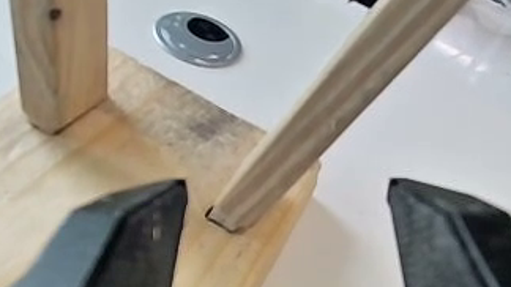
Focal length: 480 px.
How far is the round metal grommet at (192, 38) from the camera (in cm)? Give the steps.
True size ≈ 5.7 cm
Edge pixels: (155, 29), (239, 50)
Size in the image = √((239 − 155)² + (50 − 29)²) = 87 px
Depth = focal length × true size ÷ size in the image = 480 × 5.7 ÷ 87 = 31.4 cm
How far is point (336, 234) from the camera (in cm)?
24.7
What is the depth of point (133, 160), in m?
0.204
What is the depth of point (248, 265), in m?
0.187
